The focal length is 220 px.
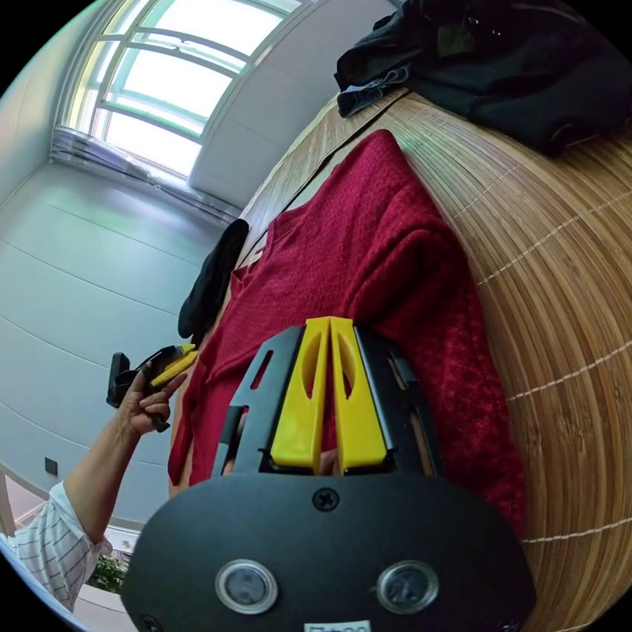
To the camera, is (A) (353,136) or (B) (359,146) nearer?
(B) (359,146)

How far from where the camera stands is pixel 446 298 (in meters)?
0.112

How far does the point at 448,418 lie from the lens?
0.092m

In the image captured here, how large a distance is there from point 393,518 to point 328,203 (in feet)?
0.967

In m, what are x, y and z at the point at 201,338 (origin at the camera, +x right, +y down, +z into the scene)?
(-0.502, 0.089, 0.901)

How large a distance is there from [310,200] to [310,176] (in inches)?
5.79

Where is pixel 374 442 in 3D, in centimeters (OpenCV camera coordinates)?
(1.8, 3.9, 6.1)

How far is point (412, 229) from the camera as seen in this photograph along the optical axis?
0.110 meters

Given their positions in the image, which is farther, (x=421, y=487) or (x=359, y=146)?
(x=359, y=146)

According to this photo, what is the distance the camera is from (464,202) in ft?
0.435

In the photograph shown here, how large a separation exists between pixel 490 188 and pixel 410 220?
8.0 cm

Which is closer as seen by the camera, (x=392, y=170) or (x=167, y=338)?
(x=392, y=170)

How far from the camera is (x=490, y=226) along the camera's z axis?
111 millimetres

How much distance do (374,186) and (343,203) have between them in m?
0.053

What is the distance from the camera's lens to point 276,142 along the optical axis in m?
1.628

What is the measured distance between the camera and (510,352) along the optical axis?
0.281 ft

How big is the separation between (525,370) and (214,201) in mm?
2679

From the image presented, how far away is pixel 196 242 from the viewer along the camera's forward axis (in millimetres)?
2132

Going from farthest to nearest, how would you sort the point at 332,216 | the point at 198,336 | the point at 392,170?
the point at 198,336 > the point at 332,216 > the point at 392,170

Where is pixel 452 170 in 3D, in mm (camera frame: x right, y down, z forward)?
(115, -129, 148)

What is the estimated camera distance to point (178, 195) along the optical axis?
1.996 metres

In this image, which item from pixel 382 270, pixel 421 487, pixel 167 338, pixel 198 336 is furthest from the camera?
pixel 167 338
